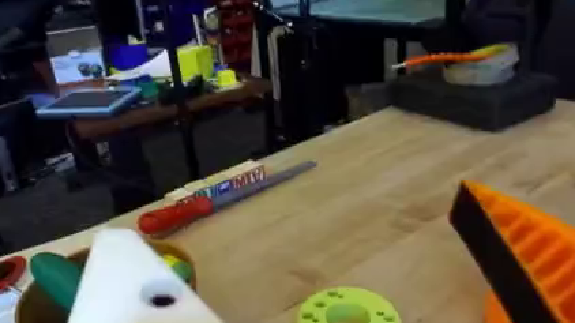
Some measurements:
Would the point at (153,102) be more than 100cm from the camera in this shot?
yes
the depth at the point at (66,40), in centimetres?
192cm
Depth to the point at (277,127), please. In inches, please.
128in
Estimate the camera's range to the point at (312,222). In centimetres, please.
63cm
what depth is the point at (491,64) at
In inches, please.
35in
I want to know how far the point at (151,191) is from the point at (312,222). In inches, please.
45in
